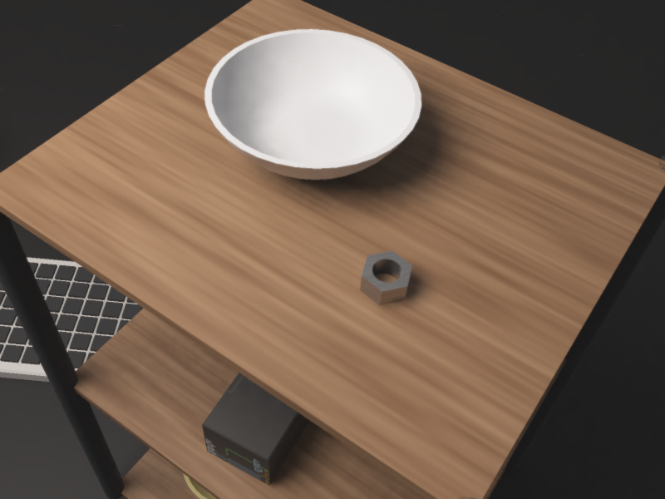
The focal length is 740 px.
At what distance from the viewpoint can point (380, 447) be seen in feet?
0.877

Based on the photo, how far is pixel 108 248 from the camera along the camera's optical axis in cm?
32.0

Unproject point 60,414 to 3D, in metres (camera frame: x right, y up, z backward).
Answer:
(-0.240, -0.145, -0.652)

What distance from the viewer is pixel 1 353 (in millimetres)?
673

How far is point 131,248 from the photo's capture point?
0.320 meters

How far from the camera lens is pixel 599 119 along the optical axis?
944 mm

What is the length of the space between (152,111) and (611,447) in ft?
1.653

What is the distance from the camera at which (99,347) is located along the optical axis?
0.678 m

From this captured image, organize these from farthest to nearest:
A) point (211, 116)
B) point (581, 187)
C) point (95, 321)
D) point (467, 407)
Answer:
point (95, 321), point (581, 187), point (211, 116), point (467, 407)

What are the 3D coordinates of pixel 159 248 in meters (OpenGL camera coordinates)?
(-0.075, 0.001, -0.321)

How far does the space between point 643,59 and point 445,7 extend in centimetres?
28.7

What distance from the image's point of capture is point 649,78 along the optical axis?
39.52 inches

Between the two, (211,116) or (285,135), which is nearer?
(211,116)

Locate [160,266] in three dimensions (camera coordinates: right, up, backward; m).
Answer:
(-0.073, -0.007, -0.315)

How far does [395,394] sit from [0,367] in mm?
502

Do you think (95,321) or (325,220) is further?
(95,321)

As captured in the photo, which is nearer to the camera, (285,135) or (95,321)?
(285,135)

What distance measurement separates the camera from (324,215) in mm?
338

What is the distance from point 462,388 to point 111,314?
1.609ft

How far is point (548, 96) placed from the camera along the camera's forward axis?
968mm

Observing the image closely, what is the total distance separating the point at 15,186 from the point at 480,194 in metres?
0.216

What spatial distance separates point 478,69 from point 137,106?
707 millimetres

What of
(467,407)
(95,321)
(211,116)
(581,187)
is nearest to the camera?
(467,407)
